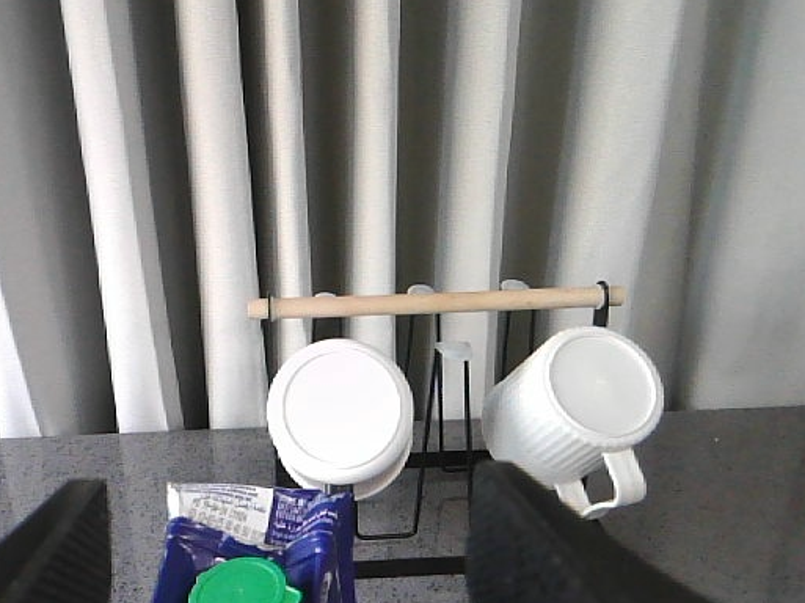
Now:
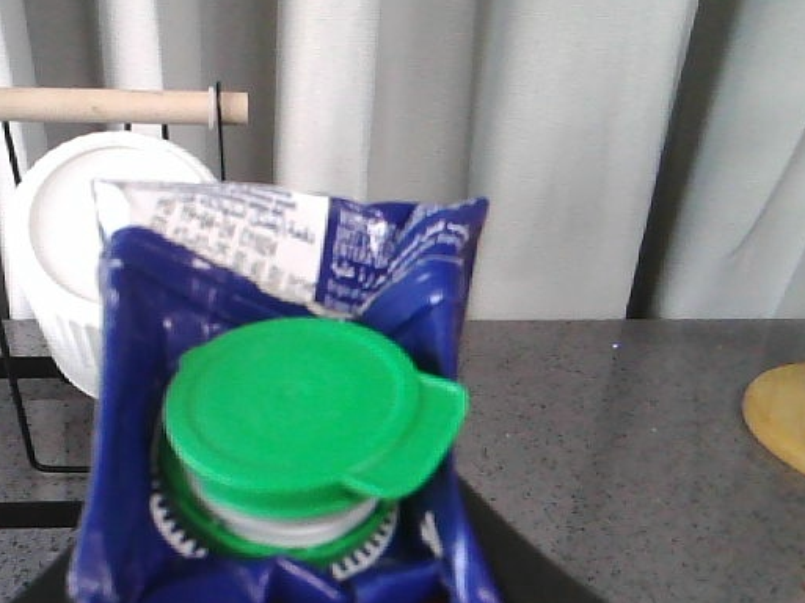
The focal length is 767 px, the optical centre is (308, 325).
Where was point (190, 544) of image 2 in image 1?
moved
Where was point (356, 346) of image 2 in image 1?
moved
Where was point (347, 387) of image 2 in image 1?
moved
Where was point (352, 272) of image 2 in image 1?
moved
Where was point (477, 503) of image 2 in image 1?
on the gripper
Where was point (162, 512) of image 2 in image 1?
moved
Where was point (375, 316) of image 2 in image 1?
moved
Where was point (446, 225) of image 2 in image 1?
moved
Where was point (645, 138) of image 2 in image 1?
out of view
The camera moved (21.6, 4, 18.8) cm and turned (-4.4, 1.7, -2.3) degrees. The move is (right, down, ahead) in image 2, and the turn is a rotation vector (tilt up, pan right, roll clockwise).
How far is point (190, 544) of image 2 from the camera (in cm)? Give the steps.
Match in image 1: it moved, so can't triangulate
Depth ~ 8.4 cm
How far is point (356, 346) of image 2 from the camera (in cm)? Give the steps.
Match in image 1: it moved, so can't triangulate
Depth ~ 9.0 cm
